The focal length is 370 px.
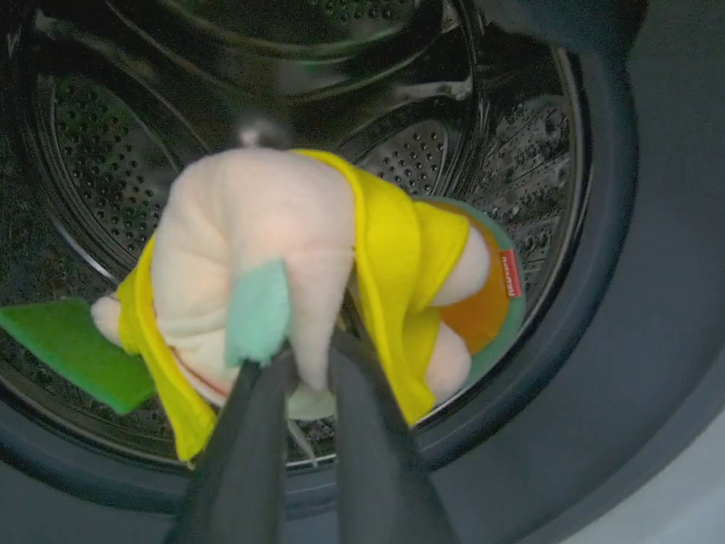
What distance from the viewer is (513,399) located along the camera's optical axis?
0.209 meters

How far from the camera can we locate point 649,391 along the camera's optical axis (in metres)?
0.151

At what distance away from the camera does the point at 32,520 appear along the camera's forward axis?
0.498ft

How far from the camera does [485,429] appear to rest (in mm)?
216

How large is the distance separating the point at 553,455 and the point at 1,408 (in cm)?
27.7

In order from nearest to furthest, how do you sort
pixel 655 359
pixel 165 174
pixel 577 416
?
pixel 655 359, pixel 577 416, pixel 165 174

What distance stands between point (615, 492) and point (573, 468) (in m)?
0.017

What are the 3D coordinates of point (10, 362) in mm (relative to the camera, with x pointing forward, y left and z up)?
(185, 199, -52)

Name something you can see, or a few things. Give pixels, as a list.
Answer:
- plush laundry (285, 227)
- steel drum (104, 152)

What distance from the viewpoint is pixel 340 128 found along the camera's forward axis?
429 mm

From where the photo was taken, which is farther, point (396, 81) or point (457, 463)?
point (396, 81)

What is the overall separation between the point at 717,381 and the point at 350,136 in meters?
0.387

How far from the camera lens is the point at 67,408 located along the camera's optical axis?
205mm

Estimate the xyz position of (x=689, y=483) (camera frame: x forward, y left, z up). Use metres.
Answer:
(0.175, -0.146, -0.094)

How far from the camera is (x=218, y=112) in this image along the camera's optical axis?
0.396 metres

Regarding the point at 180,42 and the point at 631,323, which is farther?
the point at 180,42

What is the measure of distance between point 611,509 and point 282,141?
1.378ft

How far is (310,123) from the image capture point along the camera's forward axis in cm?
42.2
